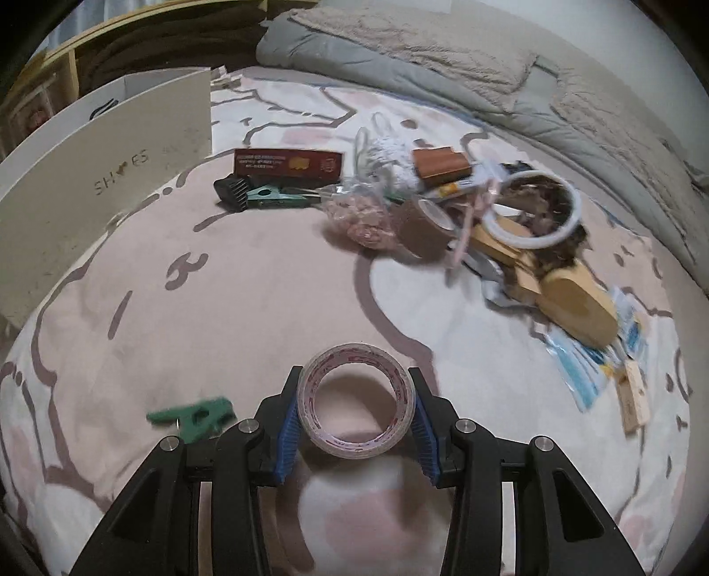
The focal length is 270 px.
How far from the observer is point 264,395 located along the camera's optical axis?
0.403ft

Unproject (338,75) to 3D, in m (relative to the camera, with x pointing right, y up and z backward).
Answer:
(-0.049, 0.612, -0.537)

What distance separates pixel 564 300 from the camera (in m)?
0.155

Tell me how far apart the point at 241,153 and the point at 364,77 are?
23.08 inches

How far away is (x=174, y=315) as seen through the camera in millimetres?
137

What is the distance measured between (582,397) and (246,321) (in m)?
0.229

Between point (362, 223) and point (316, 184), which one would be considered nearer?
point (362, 223)

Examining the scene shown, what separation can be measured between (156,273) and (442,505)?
221 millimetres

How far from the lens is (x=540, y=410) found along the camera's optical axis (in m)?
0.132

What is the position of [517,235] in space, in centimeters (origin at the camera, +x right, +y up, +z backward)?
(12.0, 5.2, -17.5)

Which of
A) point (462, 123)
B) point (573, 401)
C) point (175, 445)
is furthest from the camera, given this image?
point (462, 123)

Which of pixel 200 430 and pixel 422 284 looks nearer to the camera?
pixel 200 430

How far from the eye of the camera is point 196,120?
8.13 inches

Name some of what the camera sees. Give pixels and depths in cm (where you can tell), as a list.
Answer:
- red carton (288,166): 18.5 cm
- brown tape roll (422,231): 17.1 cm
- white ring (531,208)
- clear tape roll (355,398)

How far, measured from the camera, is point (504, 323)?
16.6cm

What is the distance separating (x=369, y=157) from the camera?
0.648ft

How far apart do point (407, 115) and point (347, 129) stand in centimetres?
10.5

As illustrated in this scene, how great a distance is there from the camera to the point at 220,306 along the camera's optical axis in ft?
0.478
